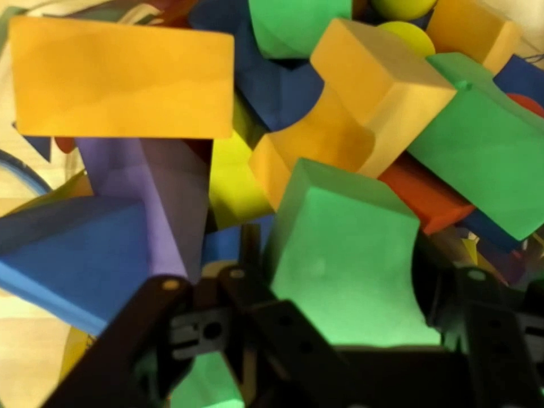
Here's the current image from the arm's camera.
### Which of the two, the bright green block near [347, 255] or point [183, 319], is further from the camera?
bright green block near [347, 255]

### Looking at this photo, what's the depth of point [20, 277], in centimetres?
13.8

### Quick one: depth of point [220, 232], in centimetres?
21.0

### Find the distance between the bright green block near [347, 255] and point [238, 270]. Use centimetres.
3.7

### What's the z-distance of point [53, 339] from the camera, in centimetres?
39.6

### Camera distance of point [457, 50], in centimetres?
21.0

